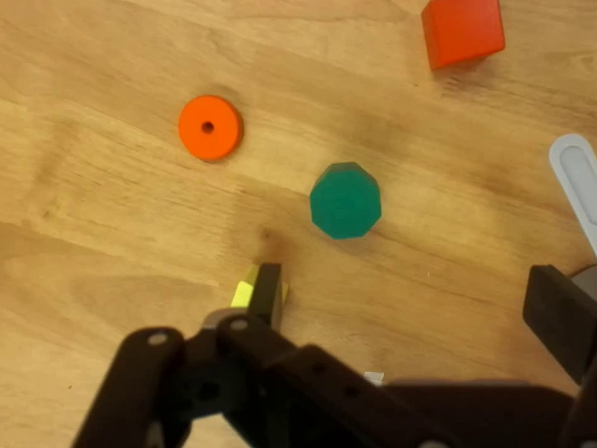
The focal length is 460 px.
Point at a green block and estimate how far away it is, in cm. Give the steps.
Location: (344, 195)
Edges: (322, 229), (369, 174)
Size in the image = sqrt((369 - 322)^2 + (229 - 174)^2) = 72 px
Actual size: about 3.8 cm
Distance = focal length * actual size / size in the image = 460 * 3.8 / 72 = 24.3 cm
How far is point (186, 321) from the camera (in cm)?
30.4
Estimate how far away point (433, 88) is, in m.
0.26
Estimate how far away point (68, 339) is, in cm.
31.2
